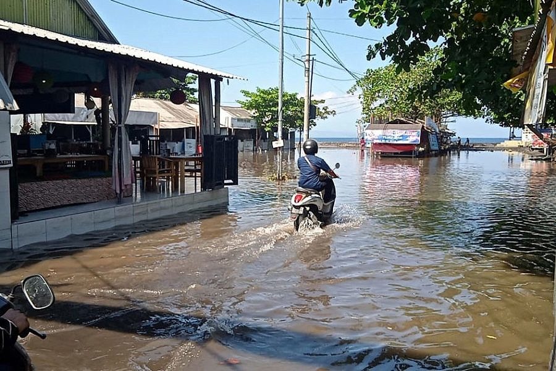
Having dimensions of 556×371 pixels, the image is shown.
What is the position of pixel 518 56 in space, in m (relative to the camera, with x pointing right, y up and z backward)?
(2.40, 1.29, -5.04)

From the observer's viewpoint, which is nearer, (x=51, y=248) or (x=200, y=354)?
(x=200, y=354)

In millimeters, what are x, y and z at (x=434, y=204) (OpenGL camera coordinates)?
(4001, -497, -12867)

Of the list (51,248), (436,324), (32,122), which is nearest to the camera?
(436,324)

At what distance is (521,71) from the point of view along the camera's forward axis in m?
5.08

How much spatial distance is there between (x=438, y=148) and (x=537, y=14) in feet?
138

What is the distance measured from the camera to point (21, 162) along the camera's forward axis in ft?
29.3

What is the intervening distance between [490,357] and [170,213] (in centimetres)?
785

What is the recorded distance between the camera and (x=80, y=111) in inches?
803

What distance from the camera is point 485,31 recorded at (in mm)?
7094

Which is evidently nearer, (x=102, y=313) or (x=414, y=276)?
(x=102, y=313)

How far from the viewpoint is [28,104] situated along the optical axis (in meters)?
13.1

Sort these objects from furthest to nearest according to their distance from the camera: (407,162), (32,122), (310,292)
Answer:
(407,162), (32,122), (310,292)

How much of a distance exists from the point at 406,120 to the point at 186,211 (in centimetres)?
3081

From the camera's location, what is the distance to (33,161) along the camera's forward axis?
9117 millimetres

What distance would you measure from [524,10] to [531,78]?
7.20ft

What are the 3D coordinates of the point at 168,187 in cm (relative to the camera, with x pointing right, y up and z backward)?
(-267, -4, -1228)

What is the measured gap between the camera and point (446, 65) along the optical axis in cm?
712

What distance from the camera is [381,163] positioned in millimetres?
29797

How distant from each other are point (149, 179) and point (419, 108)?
32.7 metres

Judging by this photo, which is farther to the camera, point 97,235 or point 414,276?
point 97,235

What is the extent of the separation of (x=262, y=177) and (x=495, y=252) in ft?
41.0

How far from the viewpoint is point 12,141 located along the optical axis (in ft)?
24.9
